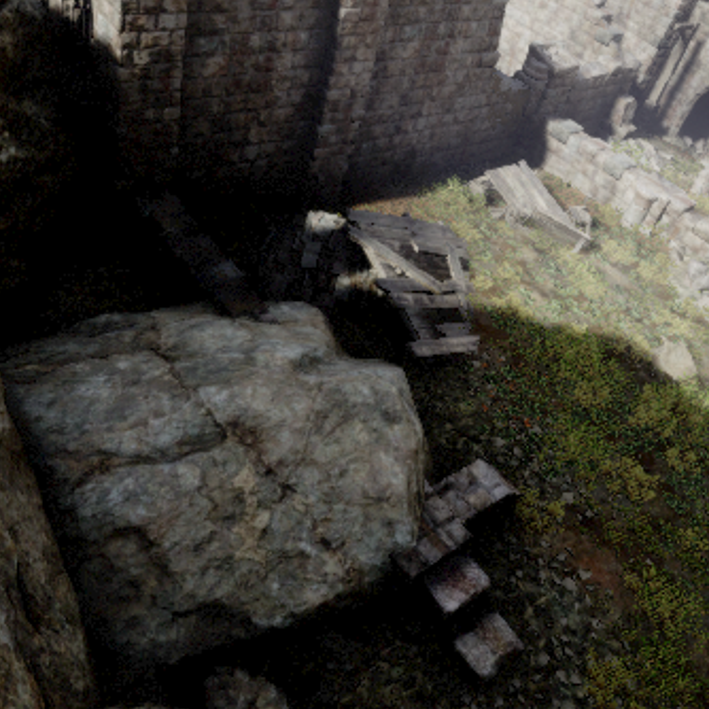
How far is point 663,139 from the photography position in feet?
94.2

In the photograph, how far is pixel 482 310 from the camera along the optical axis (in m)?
16.1

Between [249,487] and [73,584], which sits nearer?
[73,584]

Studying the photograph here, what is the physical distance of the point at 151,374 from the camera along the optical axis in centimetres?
1074

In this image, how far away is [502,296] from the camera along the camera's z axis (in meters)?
16.6

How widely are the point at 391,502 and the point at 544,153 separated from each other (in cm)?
1650

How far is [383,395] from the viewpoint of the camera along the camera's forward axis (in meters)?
10.9

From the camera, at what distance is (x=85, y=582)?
908cm

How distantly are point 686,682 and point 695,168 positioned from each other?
831 inches

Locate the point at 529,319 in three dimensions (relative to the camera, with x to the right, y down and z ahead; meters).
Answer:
(4.15, -0.90, 15.92)

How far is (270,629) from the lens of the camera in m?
9.49

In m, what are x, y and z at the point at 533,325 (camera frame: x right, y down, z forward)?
(4.27, -0.76, 16.03)

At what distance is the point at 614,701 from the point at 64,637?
7.09 metres

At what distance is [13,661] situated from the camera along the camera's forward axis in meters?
6.64

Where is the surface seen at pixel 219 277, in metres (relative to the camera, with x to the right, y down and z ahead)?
(-2.60, -1.57, 13.19)

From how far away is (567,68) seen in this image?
2108 cm

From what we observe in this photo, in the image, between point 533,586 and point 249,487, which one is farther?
point 533,586

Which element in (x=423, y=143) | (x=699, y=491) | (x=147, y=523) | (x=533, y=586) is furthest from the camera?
(x=423, y=143)

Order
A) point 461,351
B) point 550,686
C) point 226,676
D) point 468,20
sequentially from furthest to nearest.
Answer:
point 468,20 → point 461,351 → point 550,686 → point 226,676

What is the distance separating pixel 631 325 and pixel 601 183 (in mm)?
6871

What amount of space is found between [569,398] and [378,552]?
20.5ft

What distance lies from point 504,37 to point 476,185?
39.6 ft

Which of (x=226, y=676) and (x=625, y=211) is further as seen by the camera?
(x=625, y=211)
